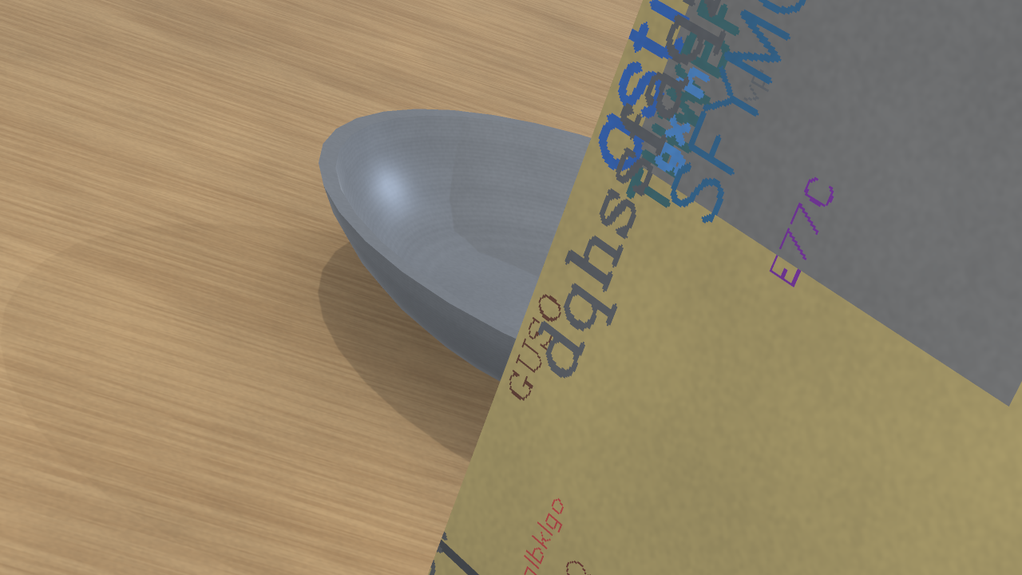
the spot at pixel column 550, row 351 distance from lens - 14.5cm.
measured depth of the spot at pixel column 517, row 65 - 46.3cm.
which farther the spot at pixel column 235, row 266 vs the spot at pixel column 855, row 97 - The spot at pixel column 235, row 266.
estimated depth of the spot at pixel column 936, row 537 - 12.0cm.
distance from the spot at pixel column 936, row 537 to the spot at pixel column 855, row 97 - 3.2cm.
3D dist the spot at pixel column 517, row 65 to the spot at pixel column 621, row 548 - 33.3cm.
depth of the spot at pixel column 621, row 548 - 14.0cm.
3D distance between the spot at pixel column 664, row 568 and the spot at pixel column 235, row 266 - 16.8cm.
